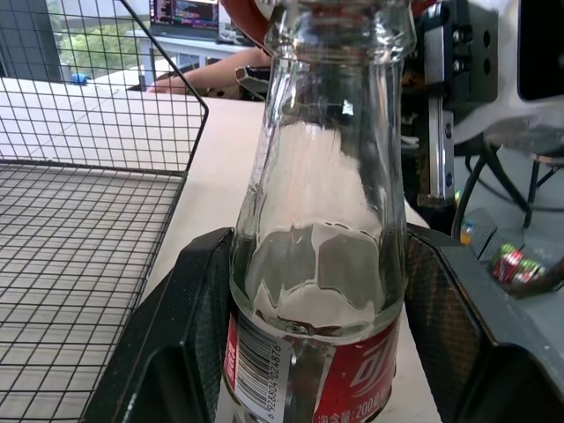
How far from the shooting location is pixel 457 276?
0.221ft

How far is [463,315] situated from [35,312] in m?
0.216

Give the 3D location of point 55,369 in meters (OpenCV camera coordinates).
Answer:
(-0.109, 0.075, 0.165)

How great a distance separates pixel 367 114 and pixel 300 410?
0.069 m

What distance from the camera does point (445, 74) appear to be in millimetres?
128

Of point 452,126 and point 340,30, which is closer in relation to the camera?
point 340,30

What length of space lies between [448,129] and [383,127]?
3.15 inches

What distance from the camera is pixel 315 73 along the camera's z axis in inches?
2.78

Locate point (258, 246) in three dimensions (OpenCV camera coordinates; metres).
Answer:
(-0.005, 0.007, 0.078)

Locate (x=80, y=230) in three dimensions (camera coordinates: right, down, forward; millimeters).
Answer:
(-148, 13, 255)

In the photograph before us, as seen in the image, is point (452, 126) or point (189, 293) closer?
point (189, 293)

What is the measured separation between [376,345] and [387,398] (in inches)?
1.00

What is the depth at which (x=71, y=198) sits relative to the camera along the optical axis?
28.7cm

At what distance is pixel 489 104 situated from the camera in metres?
0.137

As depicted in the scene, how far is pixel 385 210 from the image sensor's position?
0.250 feet

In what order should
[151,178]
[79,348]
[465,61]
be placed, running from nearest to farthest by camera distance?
[465,61], [79,348], [151,178]

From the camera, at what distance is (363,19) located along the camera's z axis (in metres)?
0.066

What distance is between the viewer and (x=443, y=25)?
130 millimetres

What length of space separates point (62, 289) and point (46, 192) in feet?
0.415

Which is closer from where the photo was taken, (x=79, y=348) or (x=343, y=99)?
(x=343, y=99)

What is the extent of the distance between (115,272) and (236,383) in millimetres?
165

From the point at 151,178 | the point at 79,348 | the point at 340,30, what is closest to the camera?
the point at 340,30

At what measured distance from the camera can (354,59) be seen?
68mm
